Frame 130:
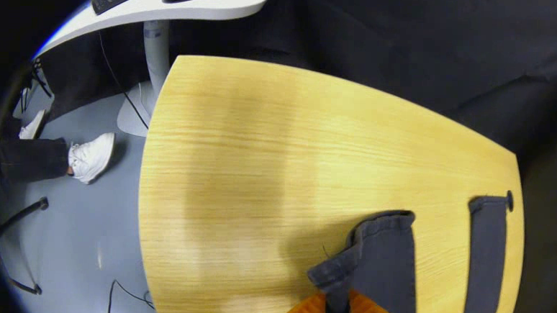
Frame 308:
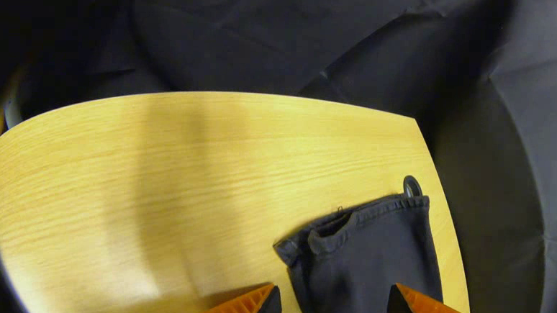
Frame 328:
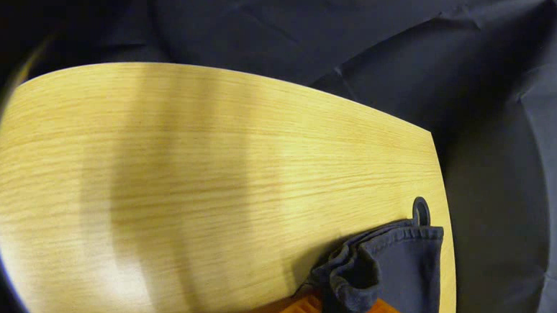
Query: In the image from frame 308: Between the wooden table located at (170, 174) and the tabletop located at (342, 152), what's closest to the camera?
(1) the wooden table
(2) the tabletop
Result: 1
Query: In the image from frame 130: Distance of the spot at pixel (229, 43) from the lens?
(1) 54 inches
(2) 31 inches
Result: 2
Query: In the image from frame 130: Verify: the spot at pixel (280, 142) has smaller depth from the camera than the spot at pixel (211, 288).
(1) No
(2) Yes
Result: 1
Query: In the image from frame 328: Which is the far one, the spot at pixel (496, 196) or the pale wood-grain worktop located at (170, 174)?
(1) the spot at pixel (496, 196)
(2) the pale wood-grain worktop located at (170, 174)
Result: 1
